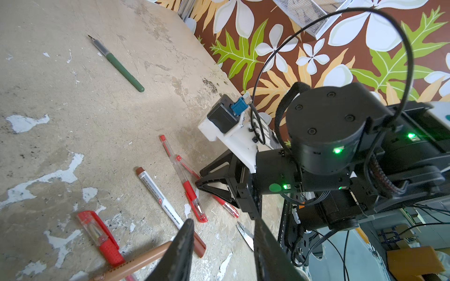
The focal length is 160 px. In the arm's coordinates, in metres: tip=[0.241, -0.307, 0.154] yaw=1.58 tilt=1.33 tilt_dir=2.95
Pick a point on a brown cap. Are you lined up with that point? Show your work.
Brown cap: at (199, 244)
Going straight down, the gripper lands at: (151, 262)
Gap right in the picture ≈ 0.061 m
Gap up in the picture ≈ 0.025 m
Picture right, in the arm's axes = (cos(yaw), sin(yaw)) = (cos(1.58), sin(1.58)) = (-0.009, 1.000)
Picture up, in the arm's axes = (-sin(yaw), cos(yaw)) = (-1.000, -0.009)
Move = gap right · picture right + gap up · picture up = 0.061 · (-0.009, 1.000) + 0.025 · (-1.000, -0.009) = (-0.026, 0.061) m
New position = tip + move = (0.241, -0.307) + (-0.026, 0.061) = (0.215, -0.246) m
Distance to move = √((-0.026)² + 0.061²) = 0.066 m
Lined up (within 0.02 m)? 0.066 ≥ 0.02, so no
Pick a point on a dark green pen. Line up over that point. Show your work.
Dark green pen: at (97, 43)
Going straight down, the gripper lands at: (151, 262)
Gap right in the picture ≈ -0.187 m
Gap up in the picture ≈ 0.278 m
Picture right, in the arm's axes = (cos(yaw), sin(yaw)) = (cos(1.58), sin(1.58)) = (-0.009, 1.000)
Picture up, in the arm's axes = (-sin(yaw), cos(yaw)) = (-1.000, -0.009)
Move = gap right · picture right + gap up · picture up = -0.187 · (-0.009, 1.000) + 0.278 · (-1.000, -0.009) = (-0.276, -0.190) m
New position = tip + move = (0.241, -0.307) + (-0.276, -0.190) = (-0.035, -0.497) m
Distance to move = √((-0.276)² + (-0.190)²) = 0.335 m
Lined up before moving (within 0.02 m)? 0.335 ≥ 0.02, so no
